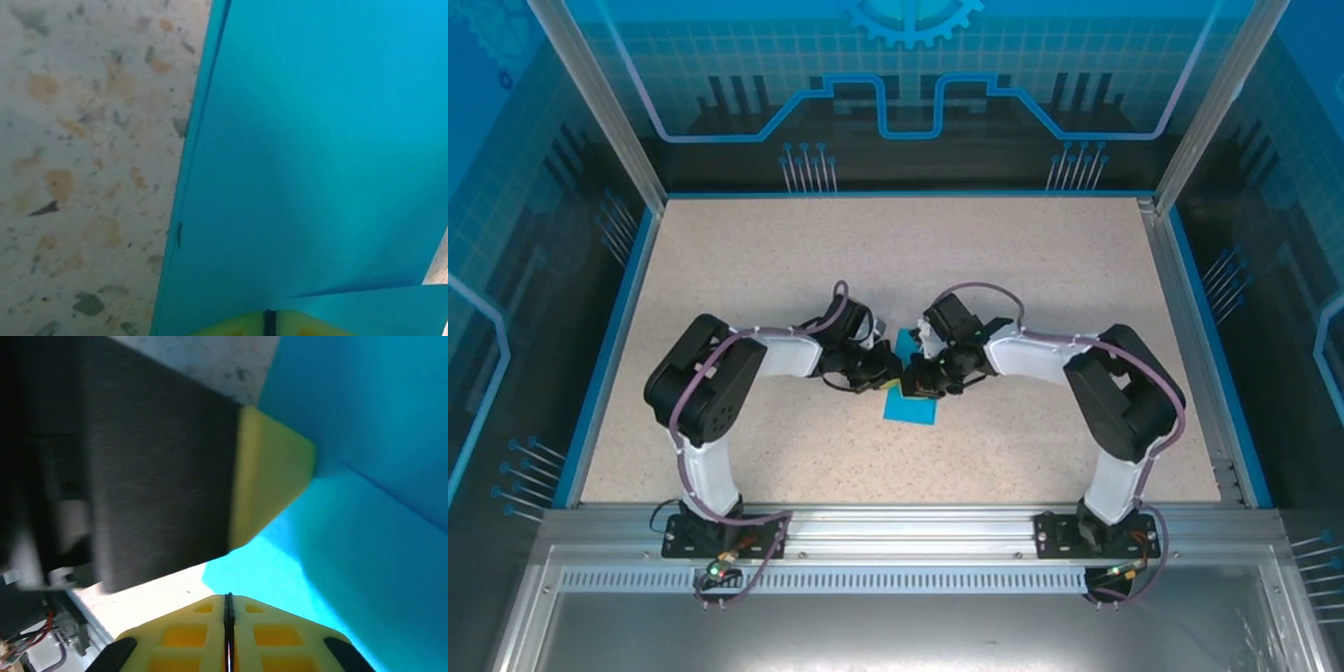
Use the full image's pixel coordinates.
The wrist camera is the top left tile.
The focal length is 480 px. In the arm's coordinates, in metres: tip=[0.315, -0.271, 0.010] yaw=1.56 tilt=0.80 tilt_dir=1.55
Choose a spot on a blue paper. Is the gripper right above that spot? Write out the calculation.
Blue paper: pixel (359, 89)
Spot straight below the gripper: (260, 329)
Offset right in the image ≈ 0.025 m
Offset up in the image ≈ 0.045 m
Image right, in the arm's axes = (cos(yaw), sin(yaw)) = (cos(1.56), sin(1.56)) = (0.011, 1.000)
Image up, in the arm's axes = (-sin(yaw), cos(yaw)) = (-1.000, 0.011)
Move = offset right · image right + offset up · image up = 0.025 · (0.011, 1.000) + 0.045 · (-1.000, 0.011) = (-0.045, 0.025) m
Goal = tip + move = (0.315, -0.271) + (-0.045, 0.025) = (0.270, -0.246) m
Distance to move = √((-0.045)² + 0.025²) = 0.051 m
Lined up (within 0.02 m)? 0.051 ≥ 0.02, so no
